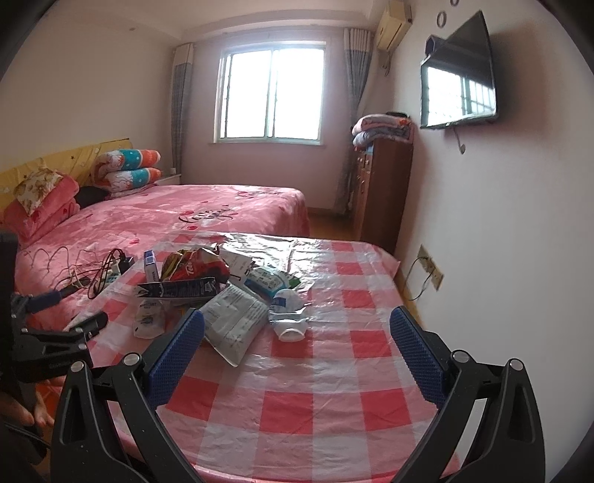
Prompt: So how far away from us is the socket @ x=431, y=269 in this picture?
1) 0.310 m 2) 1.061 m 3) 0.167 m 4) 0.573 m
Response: 2)

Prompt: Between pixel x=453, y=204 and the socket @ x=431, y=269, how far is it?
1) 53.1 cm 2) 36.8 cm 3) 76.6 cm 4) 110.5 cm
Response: 2)

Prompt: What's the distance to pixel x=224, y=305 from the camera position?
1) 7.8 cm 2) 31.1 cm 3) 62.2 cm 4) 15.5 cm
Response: 2)

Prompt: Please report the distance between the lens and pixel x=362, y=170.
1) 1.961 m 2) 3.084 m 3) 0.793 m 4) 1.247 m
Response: 1)

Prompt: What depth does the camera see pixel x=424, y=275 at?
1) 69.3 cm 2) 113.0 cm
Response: 2)

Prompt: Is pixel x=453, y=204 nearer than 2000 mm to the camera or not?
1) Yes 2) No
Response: 1)

